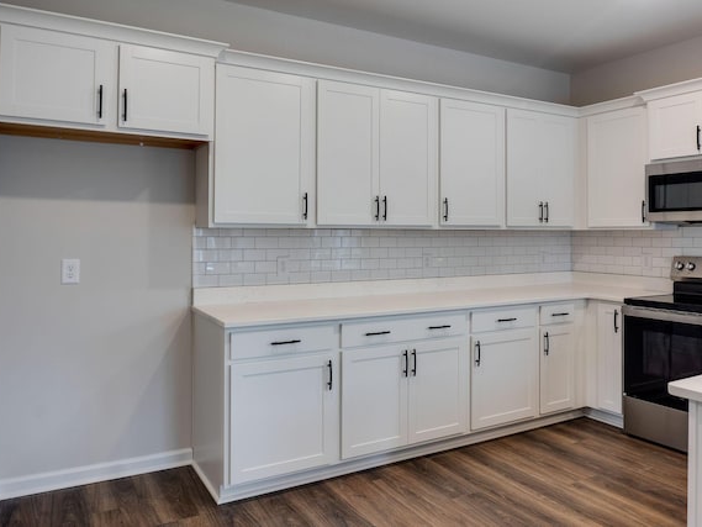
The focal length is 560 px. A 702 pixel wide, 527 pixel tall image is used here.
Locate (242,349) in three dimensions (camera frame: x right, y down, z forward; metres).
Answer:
(-0.51, 0.40, 2.58)

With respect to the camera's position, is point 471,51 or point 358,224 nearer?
point 358,224

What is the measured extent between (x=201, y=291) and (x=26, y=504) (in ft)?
4.24

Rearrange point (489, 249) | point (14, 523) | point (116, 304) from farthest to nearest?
point (489, 249)
point (116, 304)
point (14, 523)

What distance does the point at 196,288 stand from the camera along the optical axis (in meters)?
3.04

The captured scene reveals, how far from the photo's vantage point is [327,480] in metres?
2.89

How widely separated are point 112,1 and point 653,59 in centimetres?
359

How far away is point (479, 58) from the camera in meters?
4.09

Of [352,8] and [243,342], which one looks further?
[352,8]

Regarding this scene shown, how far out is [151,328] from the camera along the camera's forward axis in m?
2.95

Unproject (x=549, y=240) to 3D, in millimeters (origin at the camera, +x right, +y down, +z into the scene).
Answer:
(1586, -187, 4480)

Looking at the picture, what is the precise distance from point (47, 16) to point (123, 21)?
55 cm

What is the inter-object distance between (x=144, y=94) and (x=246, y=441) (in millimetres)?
1688

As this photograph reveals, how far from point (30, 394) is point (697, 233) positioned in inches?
162

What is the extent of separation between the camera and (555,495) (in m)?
2.74

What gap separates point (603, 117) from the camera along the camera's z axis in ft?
13.1

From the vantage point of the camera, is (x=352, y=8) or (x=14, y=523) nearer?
(x=14, y=523)

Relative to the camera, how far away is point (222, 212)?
9.17ft

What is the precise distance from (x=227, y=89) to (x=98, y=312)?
1.32 meters

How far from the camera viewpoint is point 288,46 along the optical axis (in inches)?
130

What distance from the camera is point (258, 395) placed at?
8.61 feet

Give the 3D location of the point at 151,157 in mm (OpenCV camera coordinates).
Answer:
(-1061, -563, 2919)

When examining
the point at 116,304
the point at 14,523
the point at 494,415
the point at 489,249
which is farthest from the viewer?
the point at 489,249
